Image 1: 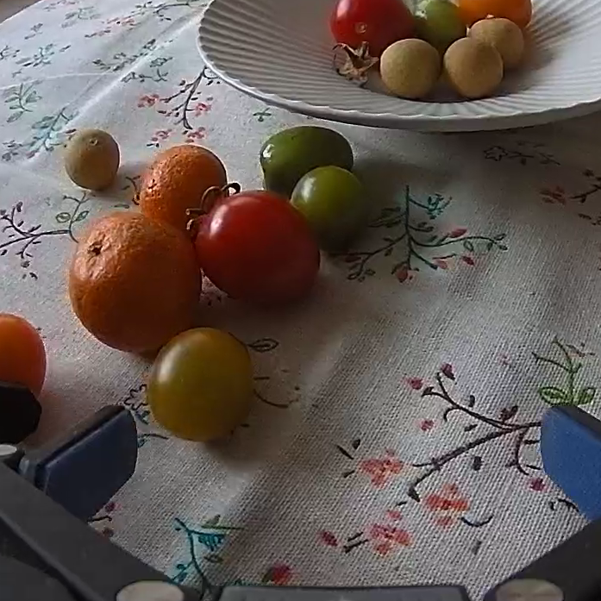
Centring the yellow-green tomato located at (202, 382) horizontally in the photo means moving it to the right.
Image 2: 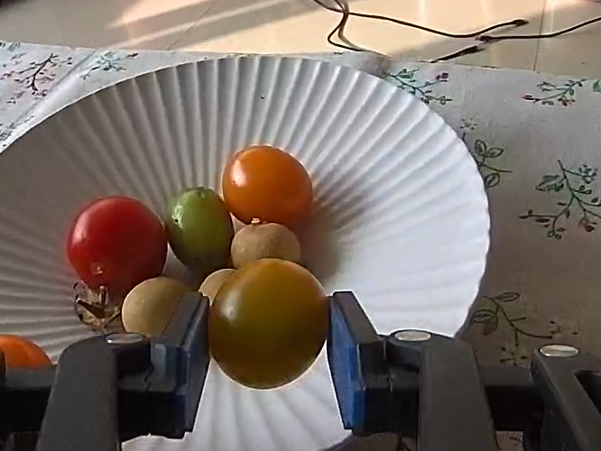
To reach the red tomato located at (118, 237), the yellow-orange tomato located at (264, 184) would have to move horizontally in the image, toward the left.
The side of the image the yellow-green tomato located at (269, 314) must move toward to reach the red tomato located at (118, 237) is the left.
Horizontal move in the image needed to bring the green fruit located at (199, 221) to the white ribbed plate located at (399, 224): right.
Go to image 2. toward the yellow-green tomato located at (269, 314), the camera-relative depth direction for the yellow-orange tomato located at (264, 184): closer
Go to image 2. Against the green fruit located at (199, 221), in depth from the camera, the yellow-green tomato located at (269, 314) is closer.
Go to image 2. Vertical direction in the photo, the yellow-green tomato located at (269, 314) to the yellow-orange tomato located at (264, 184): up.
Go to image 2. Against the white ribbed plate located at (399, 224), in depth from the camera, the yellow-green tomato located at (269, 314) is closer.
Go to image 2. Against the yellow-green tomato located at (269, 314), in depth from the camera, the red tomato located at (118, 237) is farther.
